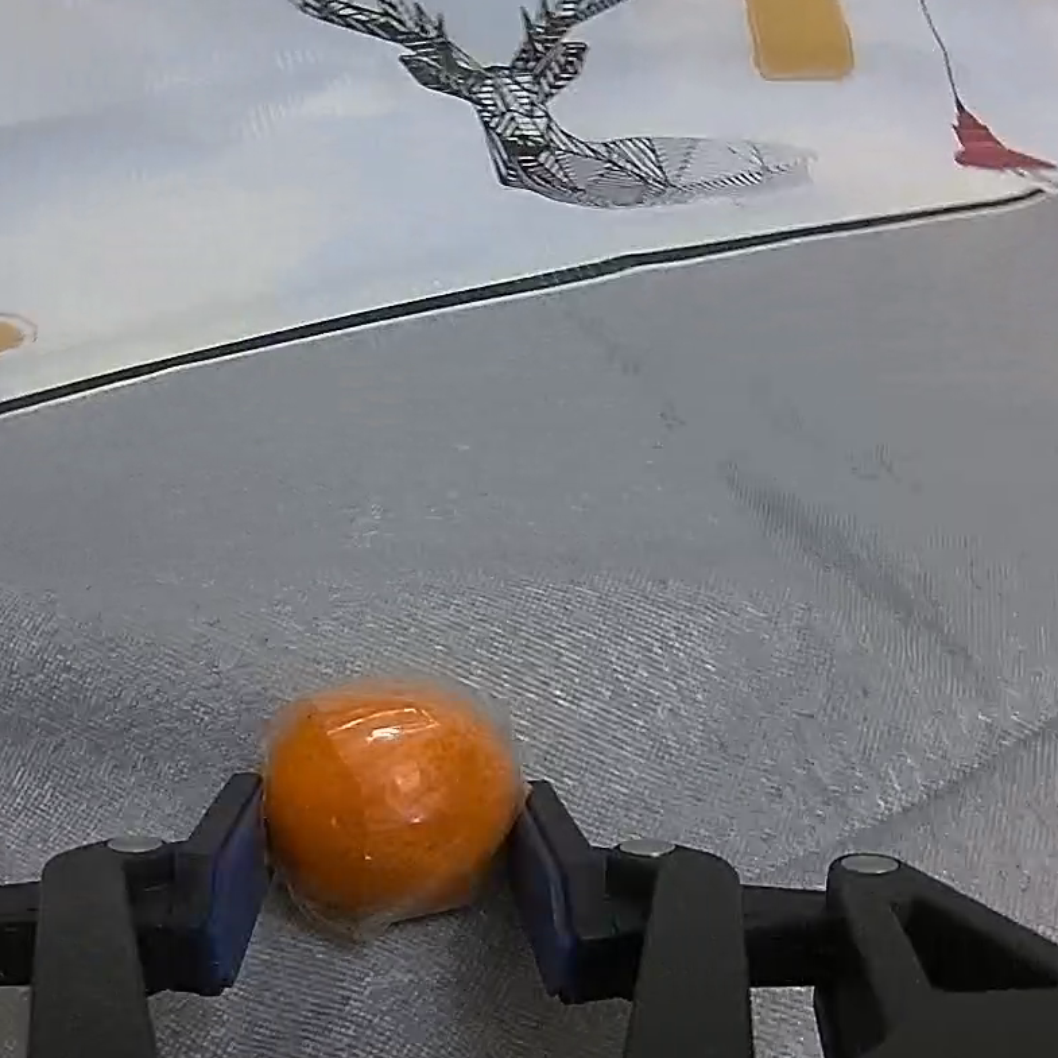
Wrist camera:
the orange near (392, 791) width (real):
33 millimetres
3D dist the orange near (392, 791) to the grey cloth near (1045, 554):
160 millimetres
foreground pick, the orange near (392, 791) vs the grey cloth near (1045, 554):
the orange
